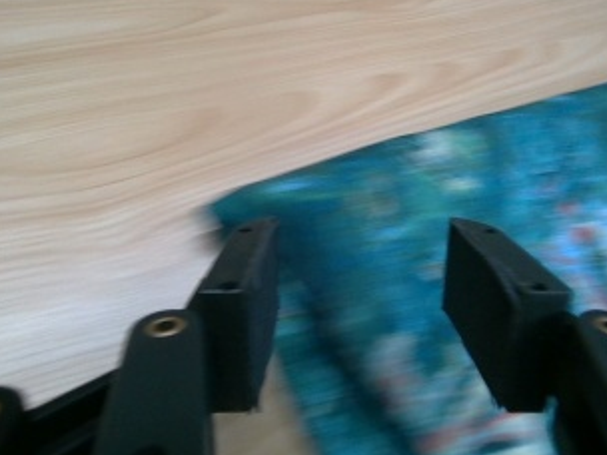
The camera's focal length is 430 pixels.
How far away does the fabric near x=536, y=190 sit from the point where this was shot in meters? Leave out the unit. 0.174
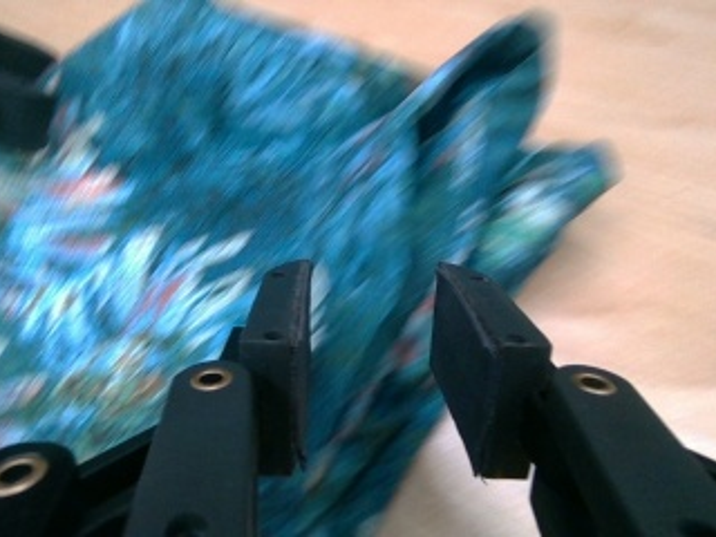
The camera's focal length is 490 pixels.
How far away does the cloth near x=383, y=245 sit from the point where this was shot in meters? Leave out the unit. 0.131
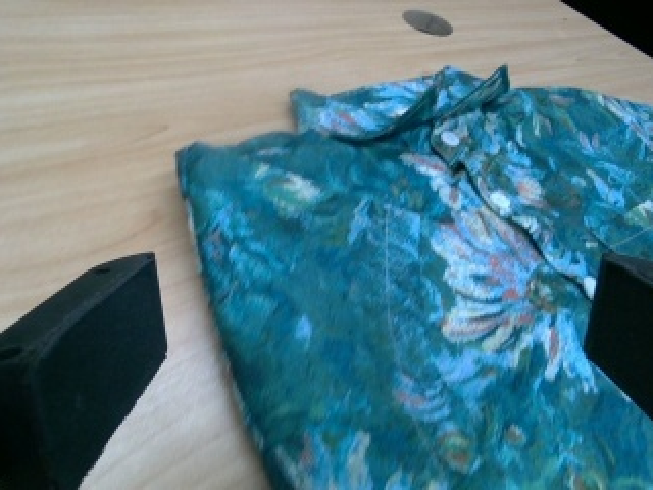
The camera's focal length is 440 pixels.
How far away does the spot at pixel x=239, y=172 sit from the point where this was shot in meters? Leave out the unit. 0.197
